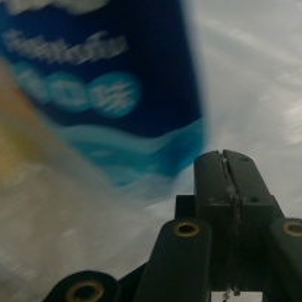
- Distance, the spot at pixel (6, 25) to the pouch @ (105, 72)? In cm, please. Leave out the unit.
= 3.0
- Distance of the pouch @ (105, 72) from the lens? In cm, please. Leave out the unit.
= 9.5
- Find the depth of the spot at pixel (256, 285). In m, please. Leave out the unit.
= 0.077
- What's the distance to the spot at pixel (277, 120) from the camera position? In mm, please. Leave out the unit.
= 199
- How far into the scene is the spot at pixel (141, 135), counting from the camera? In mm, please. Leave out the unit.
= 114
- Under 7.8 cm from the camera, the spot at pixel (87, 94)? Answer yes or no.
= No.
